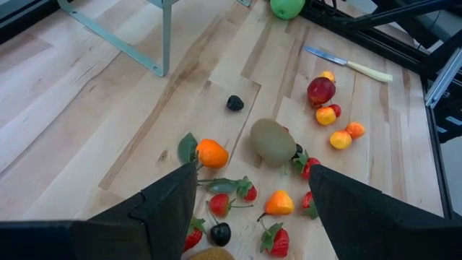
**Measuring the brown kiwi at (273, 139)'s sideways offset from the gripper along the camera's left-to-right axis, is it positive or negative?**
positive

**If the brown kiwi at (273, 139) were moved to the opposite side of the gripper, would it then be to the right of the gripper from the camera's view?**
no

